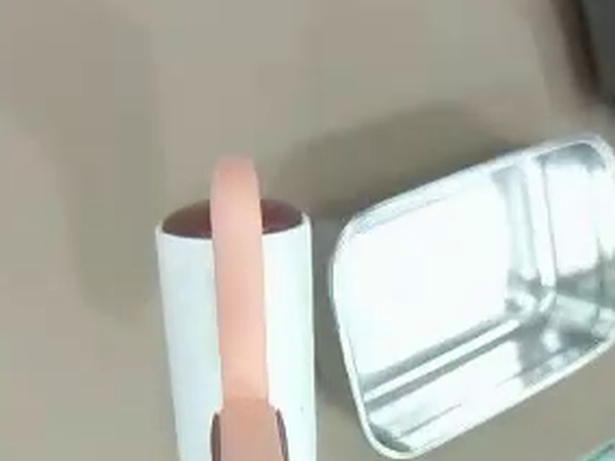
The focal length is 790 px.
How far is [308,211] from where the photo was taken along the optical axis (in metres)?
0.39

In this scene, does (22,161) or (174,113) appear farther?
(174,113)

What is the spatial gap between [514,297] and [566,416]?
0.11m

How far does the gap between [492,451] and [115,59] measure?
32.5 cm

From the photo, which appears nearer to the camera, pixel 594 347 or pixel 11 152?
pixel 11 152

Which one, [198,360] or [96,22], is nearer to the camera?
[198,360]

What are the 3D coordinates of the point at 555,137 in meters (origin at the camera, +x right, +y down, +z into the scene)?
(0.150, -0.059, 0.463)

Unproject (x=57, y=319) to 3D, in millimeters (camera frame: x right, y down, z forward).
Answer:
(-112, 38, 338)

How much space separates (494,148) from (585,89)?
0.09 meters

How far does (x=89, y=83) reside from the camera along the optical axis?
1.089 feet

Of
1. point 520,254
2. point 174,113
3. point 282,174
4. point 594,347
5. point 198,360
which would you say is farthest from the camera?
point 520,254

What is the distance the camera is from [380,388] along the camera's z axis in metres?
0.42

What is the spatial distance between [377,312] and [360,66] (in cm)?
13.0

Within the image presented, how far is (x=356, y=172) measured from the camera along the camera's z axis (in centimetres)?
40.0

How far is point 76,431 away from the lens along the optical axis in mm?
348

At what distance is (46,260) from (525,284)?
0.922 feet

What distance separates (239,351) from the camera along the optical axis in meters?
0.17

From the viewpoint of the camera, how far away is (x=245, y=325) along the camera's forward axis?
0.18 meters

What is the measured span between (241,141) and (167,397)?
0.13 m

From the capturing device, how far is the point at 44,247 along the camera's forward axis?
33.2cm

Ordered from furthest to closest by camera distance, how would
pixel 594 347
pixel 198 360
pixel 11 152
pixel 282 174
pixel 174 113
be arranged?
pixel 594 347
pixel 282 174
pixel 174 113
pixel 11 152
pixel 198 360

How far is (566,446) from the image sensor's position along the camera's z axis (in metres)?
0.51

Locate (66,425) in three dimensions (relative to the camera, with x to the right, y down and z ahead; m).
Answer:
(-0.112, 0.089, 0.346)
